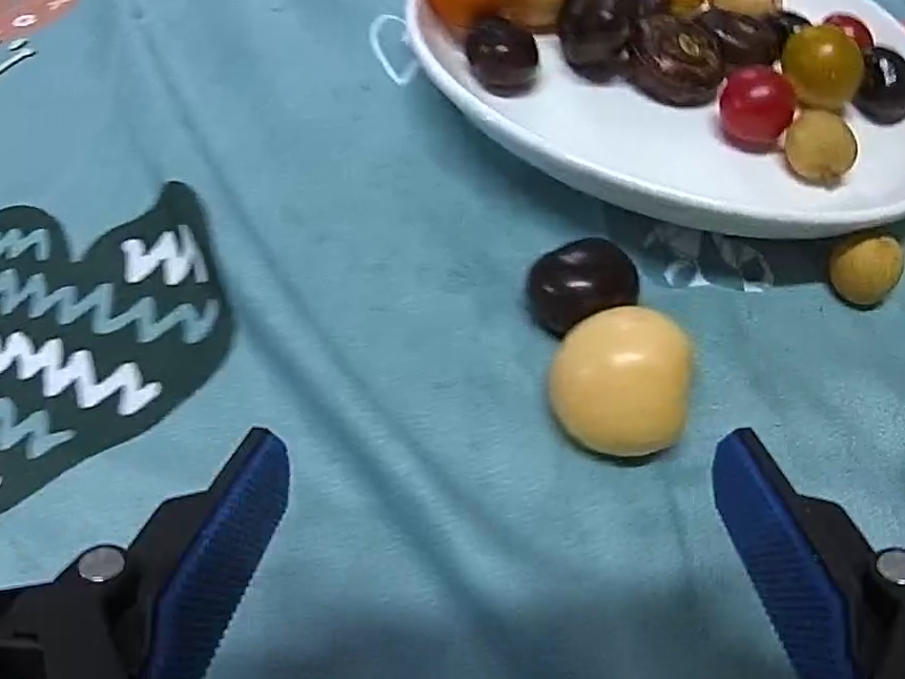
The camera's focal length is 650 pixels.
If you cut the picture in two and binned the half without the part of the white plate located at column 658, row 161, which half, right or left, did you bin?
left

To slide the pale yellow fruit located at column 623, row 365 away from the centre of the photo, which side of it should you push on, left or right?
left

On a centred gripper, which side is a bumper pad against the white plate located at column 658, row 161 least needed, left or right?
left

